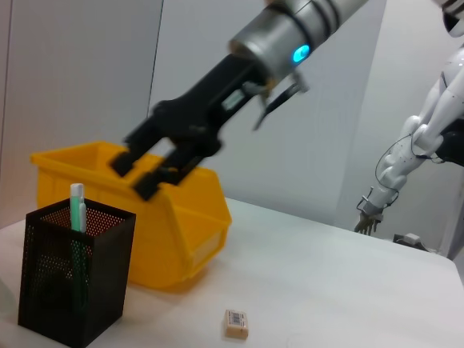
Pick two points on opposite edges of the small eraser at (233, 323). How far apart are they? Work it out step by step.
Real span ≈ 2.3 cm
Edges: (224, 323), (247, 325)
Span in the image = √((247 − 224)² + (325 − 323)²) = 23 px
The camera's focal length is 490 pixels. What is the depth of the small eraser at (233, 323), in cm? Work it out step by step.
Distance from the camera = focal length × real span / span in the image = 490 × 2.3 / 23 = 49.0 cm
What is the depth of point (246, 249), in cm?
70.9
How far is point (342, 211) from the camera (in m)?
2.67
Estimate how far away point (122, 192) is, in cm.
52.9
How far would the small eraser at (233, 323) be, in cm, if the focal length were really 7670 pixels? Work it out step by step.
Distance from the camera = focal length × real span / span in the image = 7670 × 2.3 / 23 = 767.0 cm
